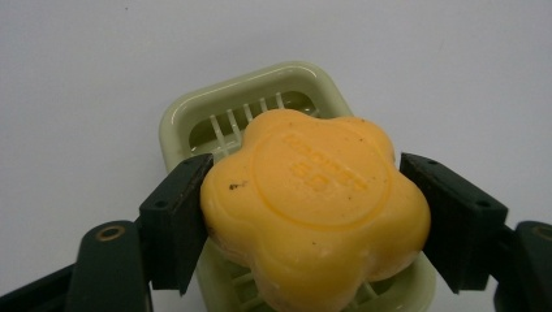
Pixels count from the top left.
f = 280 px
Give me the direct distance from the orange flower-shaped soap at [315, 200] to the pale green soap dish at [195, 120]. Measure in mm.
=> roughly 86 mm
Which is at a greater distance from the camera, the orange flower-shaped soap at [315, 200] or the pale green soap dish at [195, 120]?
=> the pale green soap dish
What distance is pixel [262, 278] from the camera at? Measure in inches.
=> roughly 2.6 in
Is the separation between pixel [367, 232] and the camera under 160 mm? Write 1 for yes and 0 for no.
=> 1
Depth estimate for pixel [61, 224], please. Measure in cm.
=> roughly 13.9 cm
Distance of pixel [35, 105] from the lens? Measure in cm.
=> roughly 16.4 cm
